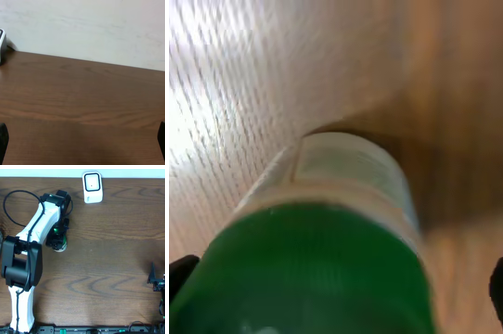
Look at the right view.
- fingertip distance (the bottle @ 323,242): 3.2 cm.
